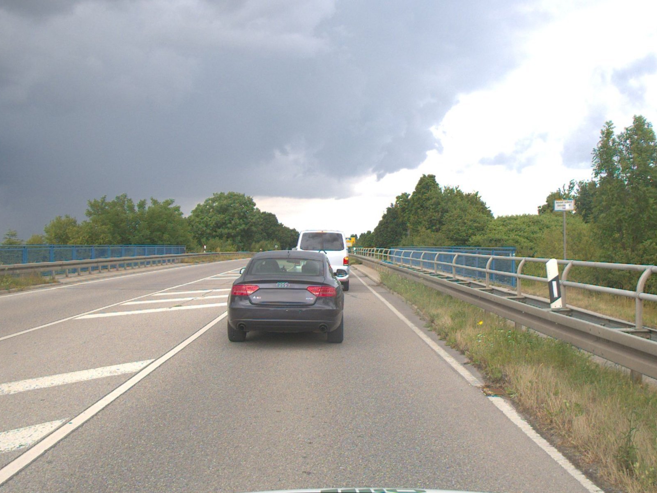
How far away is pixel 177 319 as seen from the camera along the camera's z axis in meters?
13.3

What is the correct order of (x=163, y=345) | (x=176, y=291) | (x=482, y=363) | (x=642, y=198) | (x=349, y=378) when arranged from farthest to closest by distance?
1. (x=176, y=291)
2. (x=642, y=198)
3. (x=163, y=345)
4. (x=482, y=363)
5. (x=349, y=378)

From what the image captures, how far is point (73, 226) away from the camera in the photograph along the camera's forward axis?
165 ft

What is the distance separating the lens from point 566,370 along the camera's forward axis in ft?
22.4

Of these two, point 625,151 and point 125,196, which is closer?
point 625,151

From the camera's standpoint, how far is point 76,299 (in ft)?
58.7

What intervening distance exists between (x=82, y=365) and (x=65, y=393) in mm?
1660

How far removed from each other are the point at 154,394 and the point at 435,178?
55273 millimetres

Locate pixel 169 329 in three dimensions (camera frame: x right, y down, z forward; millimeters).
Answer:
(-2848, 1412, 11945)

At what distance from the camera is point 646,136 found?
17998 mm

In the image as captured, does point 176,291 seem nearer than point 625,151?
No

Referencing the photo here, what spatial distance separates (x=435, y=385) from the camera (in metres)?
7.34

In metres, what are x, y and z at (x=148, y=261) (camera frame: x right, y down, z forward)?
(-10.18, 0.78, 37.61)

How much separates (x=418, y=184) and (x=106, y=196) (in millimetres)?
26958

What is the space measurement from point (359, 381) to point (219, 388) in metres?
1.57

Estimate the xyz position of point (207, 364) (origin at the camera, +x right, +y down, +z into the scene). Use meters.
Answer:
(-1.58, 1.46, 8.66)

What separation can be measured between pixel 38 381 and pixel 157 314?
22.9ft

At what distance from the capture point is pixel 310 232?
21.8m

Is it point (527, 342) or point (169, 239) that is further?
point (169, 239)

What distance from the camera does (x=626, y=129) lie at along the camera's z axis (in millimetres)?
17906

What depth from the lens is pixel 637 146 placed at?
17499 mm

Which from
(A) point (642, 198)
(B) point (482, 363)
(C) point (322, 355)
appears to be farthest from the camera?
(A) point (642, 198)

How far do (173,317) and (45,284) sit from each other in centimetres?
1085
